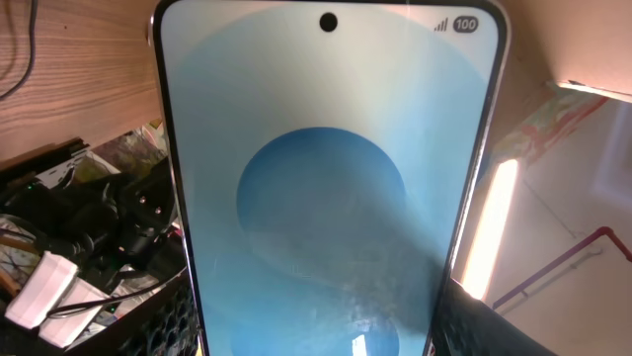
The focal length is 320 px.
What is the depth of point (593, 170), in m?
2.230
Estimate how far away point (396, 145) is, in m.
0.072
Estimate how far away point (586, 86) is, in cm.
78.2
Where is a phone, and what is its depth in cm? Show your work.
Location: (328, 95)
Opposite edges: (174, 178), (473, 178)
Apparent size = 473 - 174 = 299 px
Physical size: about 7.0 cm
Depth = focal length * physical size / apparent size = 320 * 7.0 / 299 = 7.5 cm
